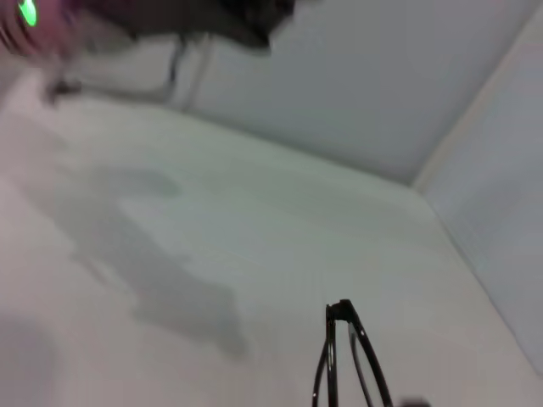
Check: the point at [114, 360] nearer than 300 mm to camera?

no

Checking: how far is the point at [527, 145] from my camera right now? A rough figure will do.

~617 mm

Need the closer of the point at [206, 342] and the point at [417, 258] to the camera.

the point at [206, 342]

